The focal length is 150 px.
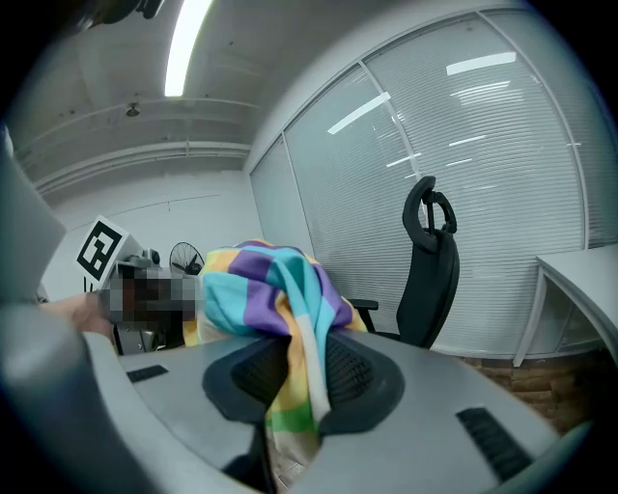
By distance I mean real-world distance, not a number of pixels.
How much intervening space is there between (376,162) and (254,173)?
1881 mm

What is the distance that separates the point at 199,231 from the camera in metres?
1.794

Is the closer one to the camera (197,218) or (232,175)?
(197,218)

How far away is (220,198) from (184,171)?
2.455ft

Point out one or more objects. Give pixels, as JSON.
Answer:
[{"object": "chair", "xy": [433, 271]}, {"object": "cloth", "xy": [291, 376]}]

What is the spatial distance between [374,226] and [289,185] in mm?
1044

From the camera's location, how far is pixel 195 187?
1.774 metres

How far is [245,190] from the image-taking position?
2208 millimetres

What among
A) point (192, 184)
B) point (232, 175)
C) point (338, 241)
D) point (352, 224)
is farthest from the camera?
point (232, 175)

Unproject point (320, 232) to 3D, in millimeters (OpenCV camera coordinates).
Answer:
(102, -180, 1399)

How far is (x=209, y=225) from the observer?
187.7 centimetres

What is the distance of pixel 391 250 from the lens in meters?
0.953

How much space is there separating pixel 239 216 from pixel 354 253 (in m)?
1.839

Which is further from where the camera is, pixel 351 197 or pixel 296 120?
pixel 296 120

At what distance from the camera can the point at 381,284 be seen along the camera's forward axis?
1.063 meters

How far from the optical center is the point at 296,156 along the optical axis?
4.472ft

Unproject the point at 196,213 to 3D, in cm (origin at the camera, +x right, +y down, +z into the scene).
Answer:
(-164.6, -53.9, 177.9)

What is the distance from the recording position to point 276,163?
1.611 metres
